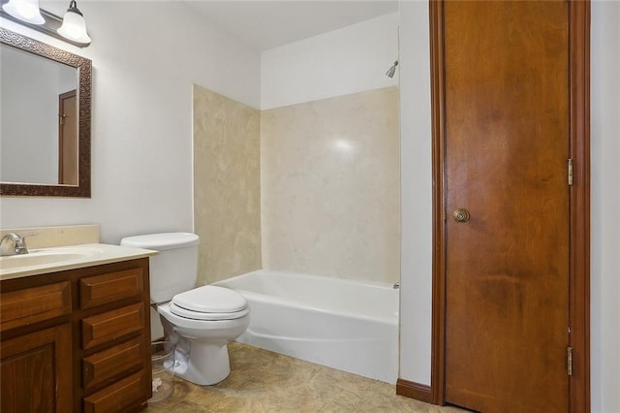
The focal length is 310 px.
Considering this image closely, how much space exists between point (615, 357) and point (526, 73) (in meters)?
1.15

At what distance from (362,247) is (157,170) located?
1602 millimetres

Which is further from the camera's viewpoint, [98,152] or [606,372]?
[98,152]

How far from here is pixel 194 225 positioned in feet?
7.59

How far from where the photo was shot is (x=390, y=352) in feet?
5.64

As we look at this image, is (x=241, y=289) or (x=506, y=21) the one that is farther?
(x=241, y=289)

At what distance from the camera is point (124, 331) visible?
133 centimetres

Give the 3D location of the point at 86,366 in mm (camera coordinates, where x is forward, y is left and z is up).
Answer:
(1198, 853, -613)

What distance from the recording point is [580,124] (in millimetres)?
1249

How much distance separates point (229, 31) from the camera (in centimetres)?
258

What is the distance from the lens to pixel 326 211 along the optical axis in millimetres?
2650

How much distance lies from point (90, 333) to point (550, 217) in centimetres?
190

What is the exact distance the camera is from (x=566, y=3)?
4.18 feet

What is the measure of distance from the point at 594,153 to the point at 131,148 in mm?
2330

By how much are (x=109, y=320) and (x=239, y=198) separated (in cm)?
155

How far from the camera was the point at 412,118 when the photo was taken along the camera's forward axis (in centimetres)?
157

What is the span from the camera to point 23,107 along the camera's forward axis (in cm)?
152

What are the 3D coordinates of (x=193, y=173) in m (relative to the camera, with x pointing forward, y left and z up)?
(2.31, 0.86, 0.25)

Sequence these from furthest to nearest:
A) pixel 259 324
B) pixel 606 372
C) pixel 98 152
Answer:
1. pixel 259 324
2. pixel 98 152
3. pixel 606 372

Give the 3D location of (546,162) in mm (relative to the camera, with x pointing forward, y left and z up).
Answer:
(1315, -993, 185)

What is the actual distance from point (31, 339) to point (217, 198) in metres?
1.54

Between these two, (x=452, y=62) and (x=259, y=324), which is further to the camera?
(x=259, y=324)

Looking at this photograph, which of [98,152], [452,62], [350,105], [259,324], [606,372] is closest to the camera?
[606,372]
